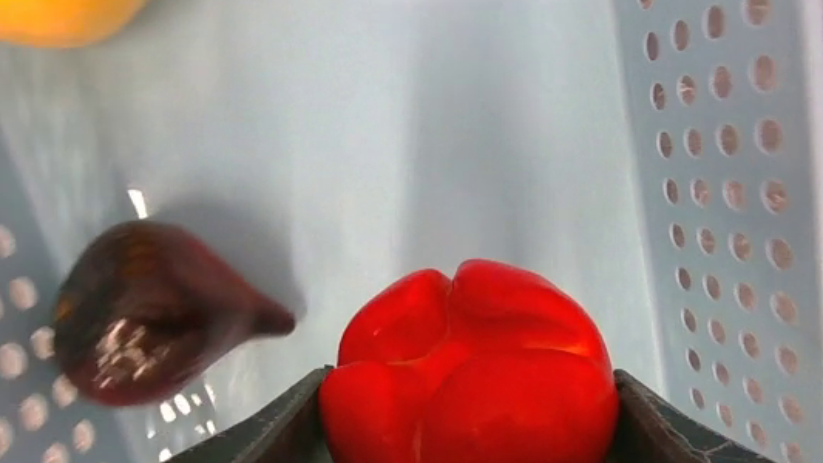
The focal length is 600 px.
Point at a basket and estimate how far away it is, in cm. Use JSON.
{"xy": [448, 124], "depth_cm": 19.6}
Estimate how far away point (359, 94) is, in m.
0.189
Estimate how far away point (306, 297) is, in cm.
20.0
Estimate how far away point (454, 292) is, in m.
0.128
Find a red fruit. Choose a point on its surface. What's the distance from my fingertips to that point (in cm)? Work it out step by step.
Where the fingertips would meet: pixel (471, 377), depth ≈ 14.9 cm
Red fruit: pixel (468, 402), depth ≈ 10.6 cm
Ahead = object depth - fingertip depth = 10.6 - 14.9 = -4.3 cm
Right of the fingertips ≈ 0.0 cm
Down from the fingertips ≈ 0.0 cm
Total distance = sqrt(ahead^2 + right^2 + down^2) = sqrt((-4.3)^2 + 0.0^2 + 0.0^2) = 4.3 cm
